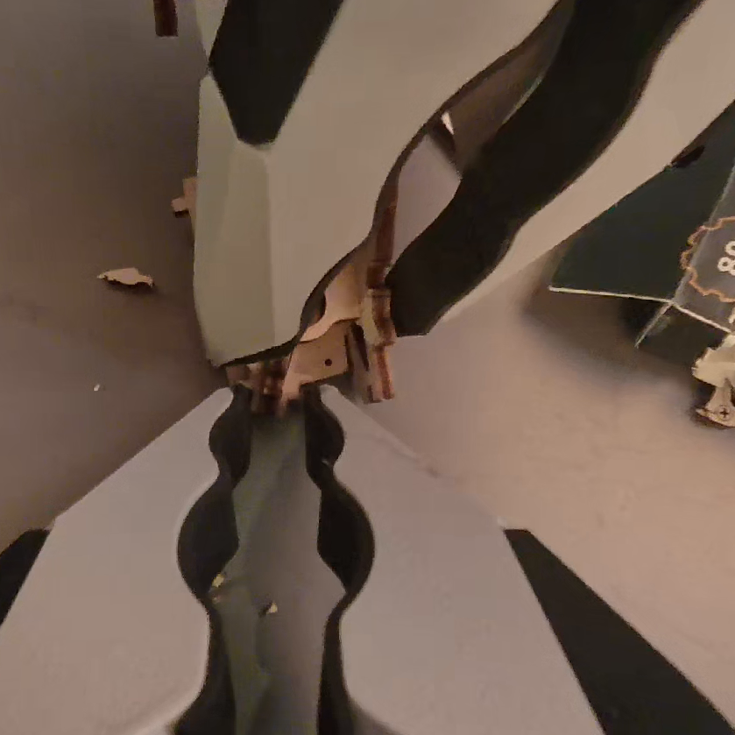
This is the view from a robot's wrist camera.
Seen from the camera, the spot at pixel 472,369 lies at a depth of 166 mm.
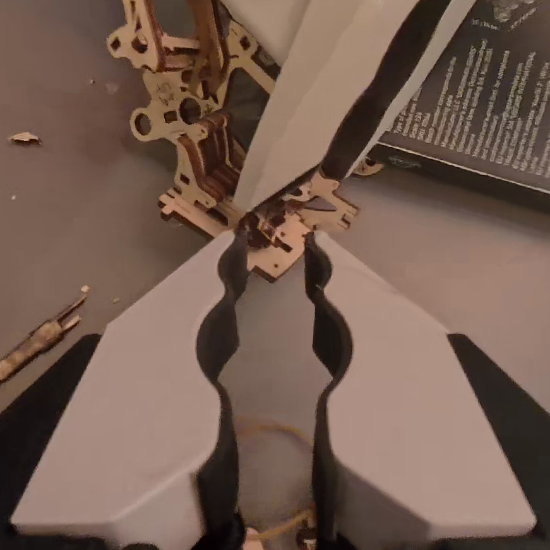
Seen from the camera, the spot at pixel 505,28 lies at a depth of 196 mm.
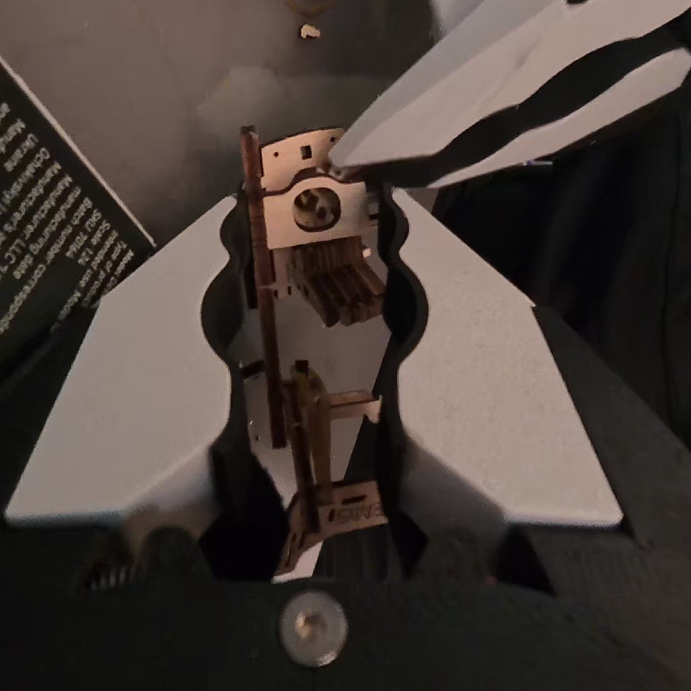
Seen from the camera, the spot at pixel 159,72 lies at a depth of 130 mm.
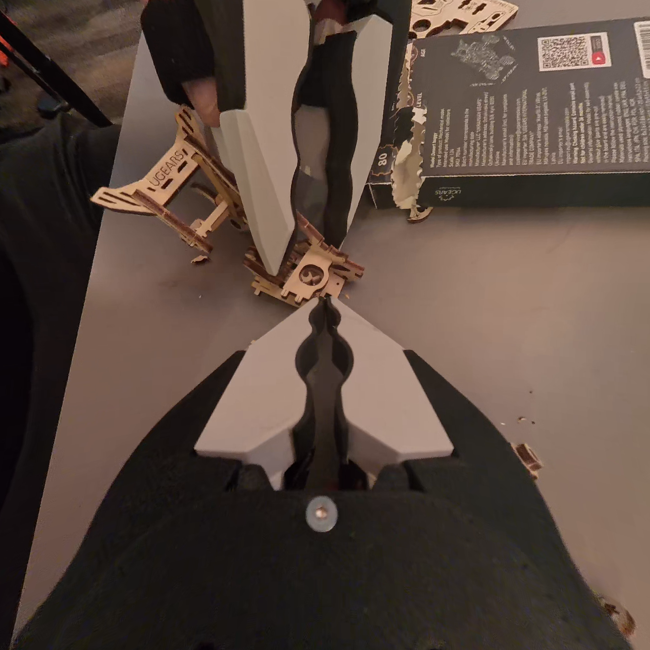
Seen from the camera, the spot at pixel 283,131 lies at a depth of 98 mm.
